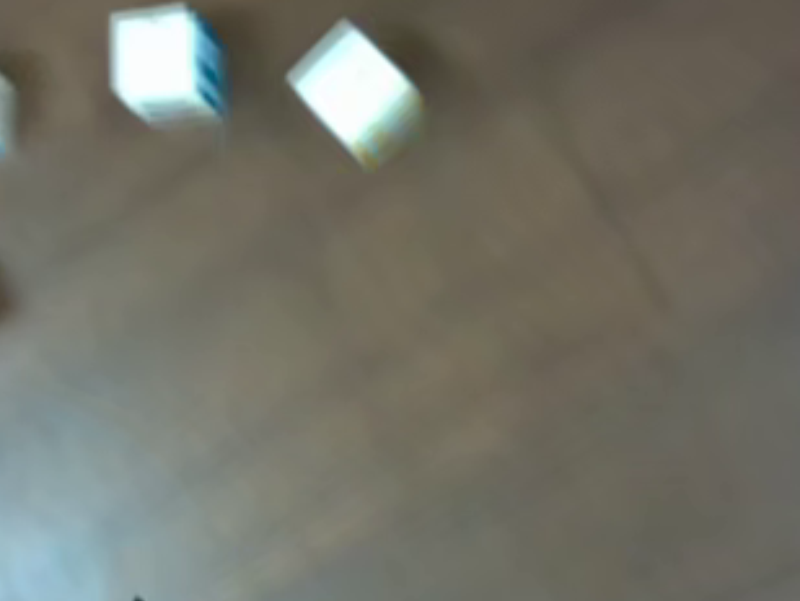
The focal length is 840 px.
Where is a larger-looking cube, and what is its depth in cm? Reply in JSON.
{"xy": [166, 42], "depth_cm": 30.8}
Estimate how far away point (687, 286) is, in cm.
29.1
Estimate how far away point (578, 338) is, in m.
0.300
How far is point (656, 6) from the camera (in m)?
0.296
